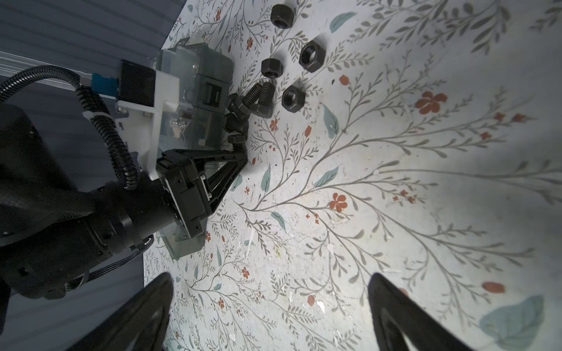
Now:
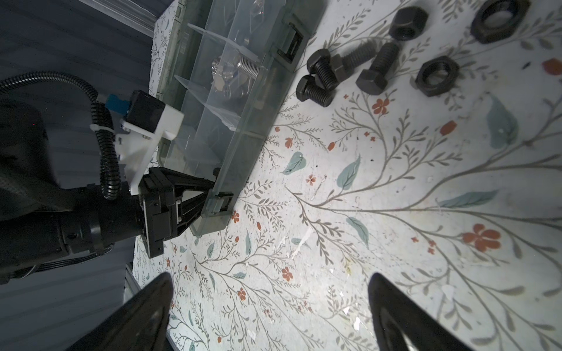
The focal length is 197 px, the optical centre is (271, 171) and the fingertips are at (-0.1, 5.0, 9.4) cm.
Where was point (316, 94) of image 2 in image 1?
[236, 125]
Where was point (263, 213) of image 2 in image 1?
[224, 227]
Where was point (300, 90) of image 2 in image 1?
[224, 125]
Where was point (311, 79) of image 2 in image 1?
[231, 116]
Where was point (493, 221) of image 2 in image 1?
[341, 189]
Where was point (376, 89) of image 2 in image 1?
[268, 114]
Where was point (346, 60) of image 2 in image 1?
[246, 99]
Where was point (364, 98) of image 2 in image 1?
[264, 121]
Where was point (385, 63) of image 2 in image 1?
[265, 96]
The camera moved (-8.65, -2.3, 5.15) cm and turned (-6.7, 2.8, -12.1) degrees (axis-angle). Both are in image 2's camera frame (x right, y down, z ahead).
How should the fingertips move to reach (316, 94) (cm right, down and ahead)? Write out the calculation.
Same point in image 1: (236, 125)
Lens distortion: small
With the camera's turn undone = (236, 125) rotated by (6.7, -2.8, 12.1) degrees = (238, 92)
Parallax in x = 238 − 316 = -78 px
Pixels from centre = 238 − 271 = -33 px
Depth = (focal length × move right − pixels from centre × move ahead) / parallax = (197 × (-8.65) − (-33) × 5.15) / (-78) = (-1704.05 − (-169.95)) / (-78) = -1534.1 / (-78) = 19.7 cm
Right of the camera ≈ 4.5 cm
Down from the camera ≈ -7.1 cm
From the fingertips = (right, down, depth) − fingertips = (4.5, -7.1, 19.7) − (-0.1, 5.0, 9.4) = (4.6, -12.1, 10.3) cm
Between the fingers? no
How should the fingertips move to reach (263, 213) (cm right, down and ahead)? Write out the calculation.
Same point in image 1: (224, 227)
Lens distortion: small
With the camera's turn undone = (224, 227) rotated by (6.7, -2.8, 12.1) degrees = (207, 192)
Parallax in x = 207 − 263 = -56 px
Pixels from centre = 207 − 271 = -64 px
Depth = (focal length × move right − pixels from centre × move ahead) / parallax = (197 × (-8.65) − (-64) × 5.15) / (-56) = (-1704.05 − (-329.6)) / (-56) = -1374.45 / (-56) = 24.5 cm
Right of the camera ≈ -0.9 cm
Down from the camera ≈ 5.0 cm
From the fingertips = (right, down, depth) − fingertips = (-0.9, 5.0, 24.5) − (-0.1, 5.0, 9.4) = (-0.8, 0.0, 15.1) cm
Between the fingers? no
